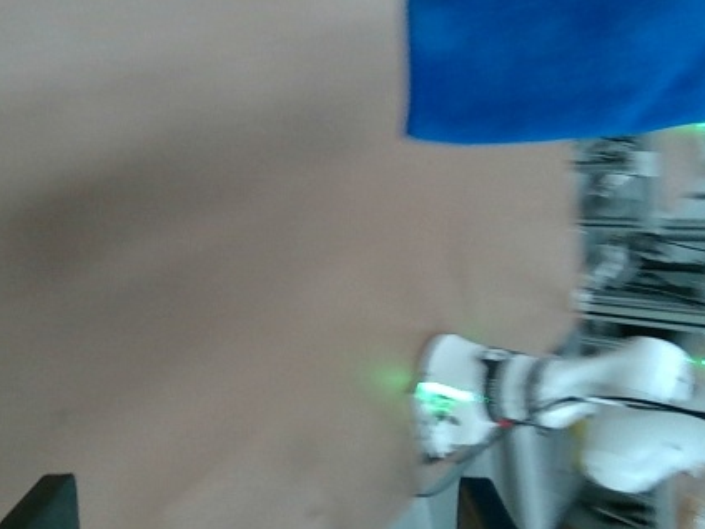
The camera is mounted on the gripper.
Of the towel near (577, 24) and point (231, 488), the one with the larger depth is point (231, 488).
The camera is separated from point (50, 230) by 63 centimetres.
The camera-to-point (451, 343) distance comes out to 119 centimetres.
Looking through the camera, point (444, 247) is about 119 centimetres away.
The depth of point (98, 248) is 67 centimetres.
